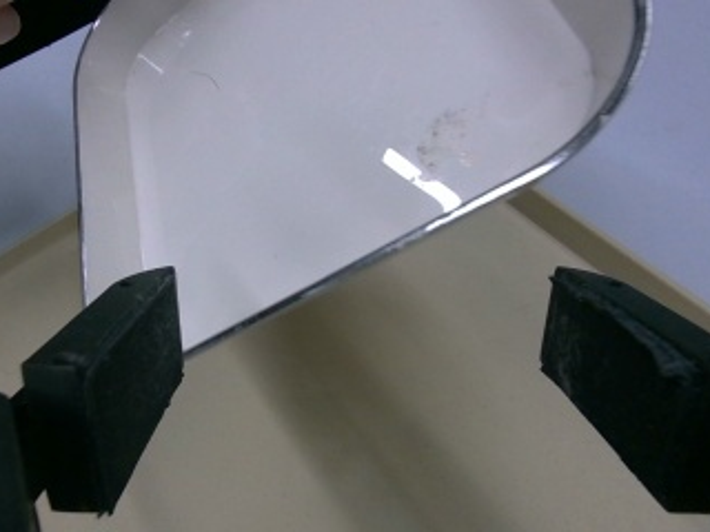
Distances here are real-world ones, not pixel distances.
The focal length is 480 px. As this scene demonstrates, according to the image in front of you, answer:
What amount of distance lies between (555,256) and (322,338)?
10.4 cm

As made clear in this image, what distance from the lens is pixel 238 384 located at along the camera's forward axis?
19.8 centimetres

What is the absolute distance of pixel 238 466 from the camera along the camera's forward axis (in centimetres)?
18.1

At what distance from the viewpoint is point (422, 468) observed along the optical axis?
17.2 centimetres

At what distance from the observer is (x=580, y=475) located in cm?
16.5

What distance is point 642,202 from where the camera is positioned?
22.3cm

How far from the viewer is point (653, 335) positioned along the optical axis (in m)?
0.07

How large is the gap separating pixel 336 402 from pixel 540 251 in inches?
4.23

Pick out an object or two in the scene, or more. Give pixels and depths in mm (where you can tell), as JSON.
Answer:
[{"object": "tray", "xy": [351, 442], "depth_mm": 181}, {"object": "dish", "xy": [329, 134]}]

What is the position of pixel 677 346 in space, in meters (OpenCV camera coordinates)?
(0.043, 0.011, 0.067)

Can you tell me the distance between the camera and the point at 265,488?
176 mm

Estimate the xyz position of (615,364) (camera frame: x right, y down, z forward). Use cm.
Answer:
(4.0, 1.5, 7.6)

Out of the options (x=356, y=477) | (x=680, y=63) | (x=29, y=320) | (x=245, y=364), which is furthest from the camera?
(x=680, y=63)

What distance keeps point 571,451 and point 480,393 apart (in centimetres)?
3.4

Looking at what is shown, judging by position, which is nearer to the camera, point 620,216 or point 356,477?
point 356,477

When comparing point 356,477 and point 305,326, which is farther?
point 305,326

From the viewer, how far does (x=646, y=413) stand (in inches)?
2.75
